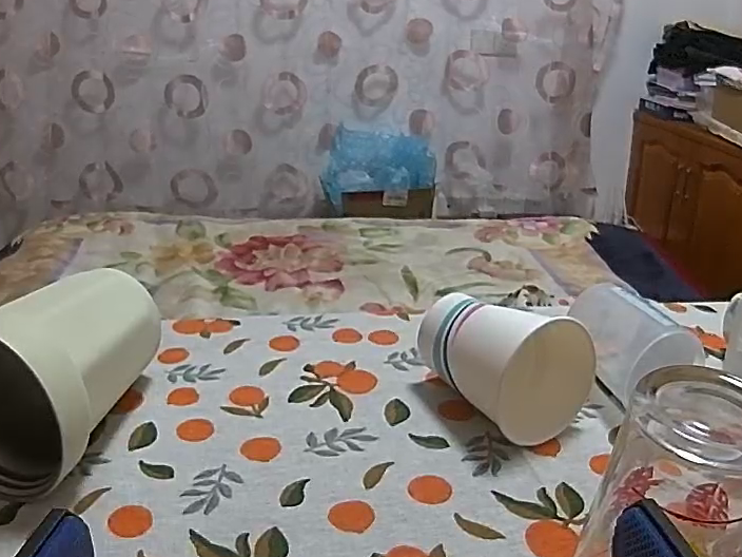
Tell me how wide the white container at [522, 365] is. (in cm)
Answer:
6.1cm.
please estimate depth for the white container at [522, 365]
(in cm)
Answer:
30.7cm.
If you measured the white container at [522, 365] with a tape, what would you get along its longest side, in cm?
Answer:
9.8cm.
